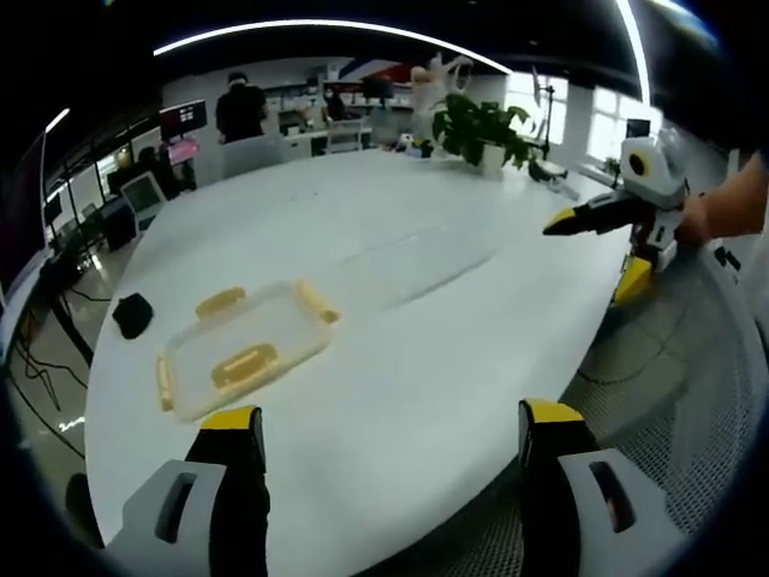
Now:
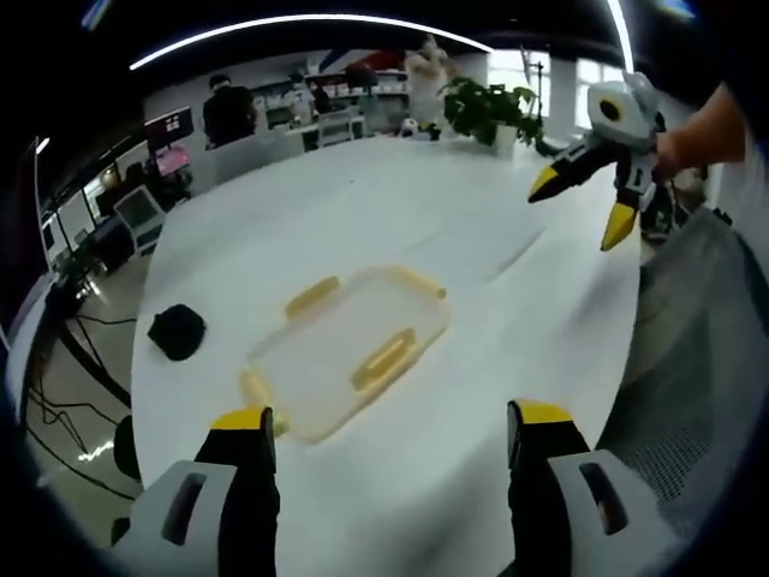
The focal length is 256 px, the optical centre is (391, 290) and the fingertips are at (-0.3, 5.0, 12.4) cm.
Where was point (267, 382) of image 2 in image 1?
[174, 368]
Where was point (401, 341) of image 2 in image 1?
[256, 353]
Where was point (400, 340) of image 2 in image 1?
[255, 352]
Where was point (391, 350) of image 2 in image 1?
[245, 359]
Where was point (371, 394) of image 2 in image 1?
[235, 395]
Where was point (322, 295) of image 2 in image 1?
[229, 302]
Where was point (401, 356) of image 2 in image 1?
[261, 367]
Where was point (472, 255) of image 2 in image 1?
[389, 279]
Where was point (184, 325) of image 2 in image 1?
[137, 310]
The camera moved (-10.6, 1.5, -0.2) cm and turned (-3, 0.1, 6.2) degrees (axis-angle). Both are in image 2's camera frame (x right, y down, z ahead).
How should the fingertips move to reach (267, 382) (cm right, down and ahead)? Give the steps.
Match in image 1: (174, 368)
Lens distortion: too large to triangulate
Depth by eye ~ 19.0 cm
Right of the camera ~ -10.5 cm
Down from the camera ~ 7.9 cm
Offset = (right, down, depth) - fingertips = (-10.5, 7.9, 19.0) - (-0.3, 5.0, 12.4) = (-10.2, 2.9, 6.6) cm
Would the fingertips close on that exact spot? no
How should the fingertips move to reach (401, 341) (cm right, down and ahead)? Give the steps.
Match in image 1: (256, 353)
Lens distortion: too large to triangulate
Depth by eye ~ 17.9 cm
Right of the camera ~ 0.8 cm
Down from the camera ~ 3.7 cm
Offset = (right, down, depth) - fingertips = (0.8, 3.7, 17.9) - (-0.3, 5.0, 12.4) = (1.1, -1.3, 5.5) cm
Would the fingertips close on that exact spot? no
